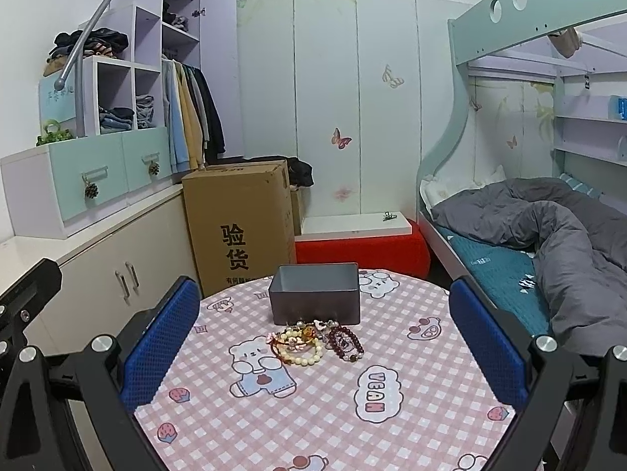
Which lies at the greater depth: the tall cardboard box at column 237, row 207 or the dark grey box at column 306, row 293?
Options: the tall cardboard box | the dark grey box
the tall cardboard box
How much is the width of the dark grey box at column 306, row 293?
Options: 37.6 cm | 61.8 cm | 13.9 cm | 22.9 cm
13.9 cm
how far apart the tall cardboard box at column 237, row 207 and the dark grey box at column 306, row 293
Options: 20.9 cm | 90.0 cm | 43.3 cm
90.0 cm
